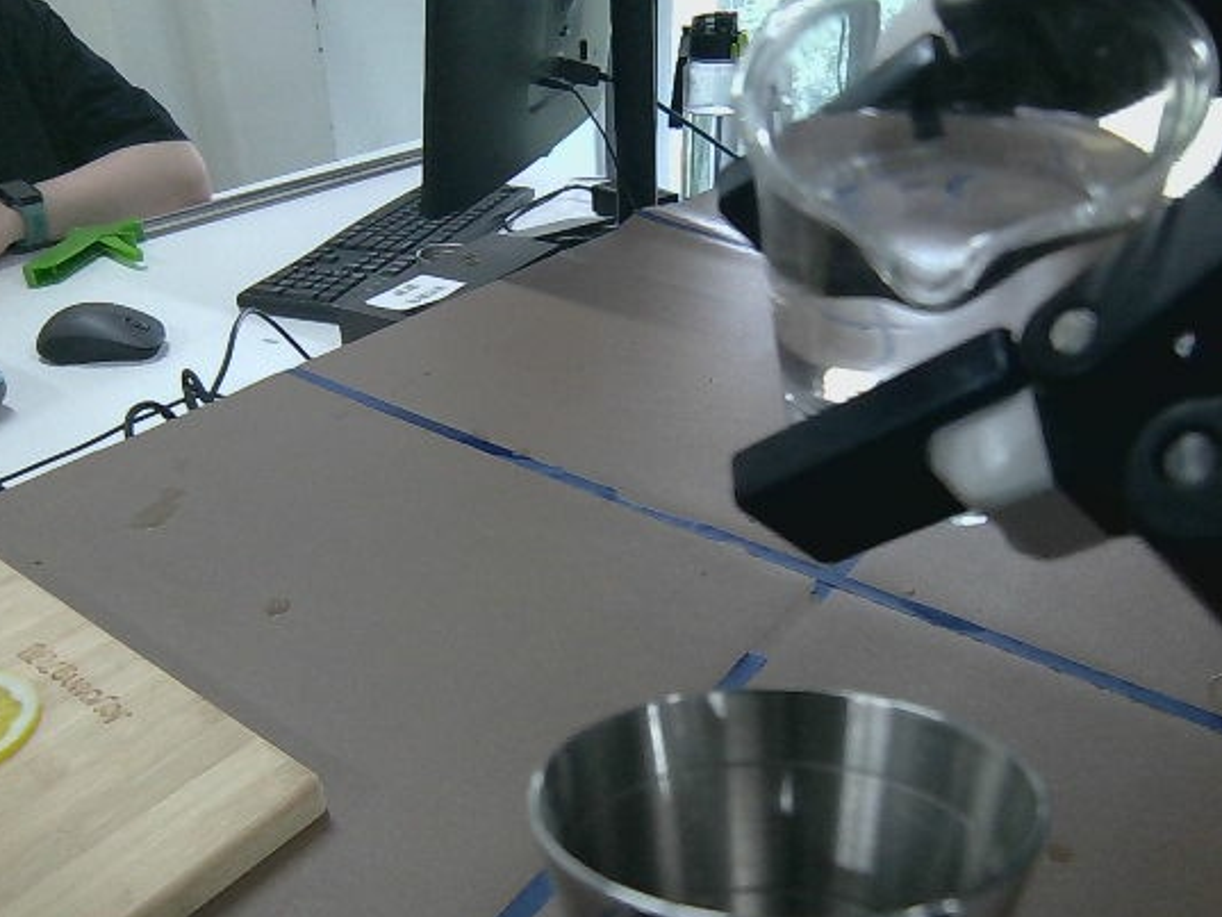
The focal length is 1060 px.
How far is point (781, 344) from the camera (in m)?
0.136
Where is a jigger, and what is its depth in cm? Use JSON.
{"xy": [790, 838], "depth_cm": 15.0}
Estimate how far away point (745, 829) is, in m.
0.149
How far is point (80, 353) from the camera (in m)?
0.934
